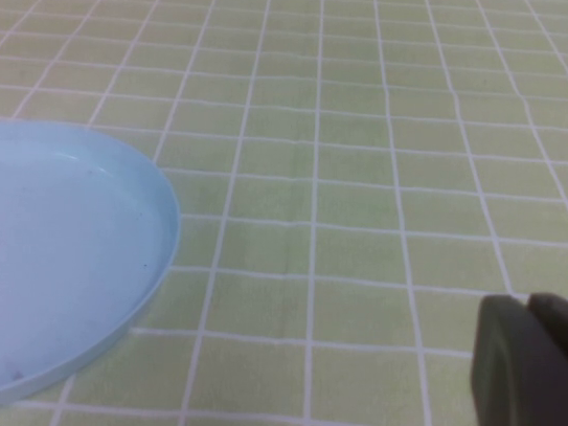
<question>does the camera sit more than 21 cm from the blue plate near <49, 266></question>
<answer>yes</answer>
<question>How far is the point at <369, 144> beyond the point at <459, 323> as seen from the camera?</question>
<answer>approx. 11.1 cm</answer>
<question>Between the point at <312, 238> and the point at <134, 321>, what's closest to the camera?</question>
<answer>the point at <134, 321></answer>
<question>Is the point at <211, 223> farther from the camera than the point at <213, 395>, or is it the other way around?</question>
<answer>the point at <211, 223></answer>
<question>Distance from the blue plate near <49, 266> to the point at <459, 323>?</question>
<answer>approx. 20.4 cm</answer>
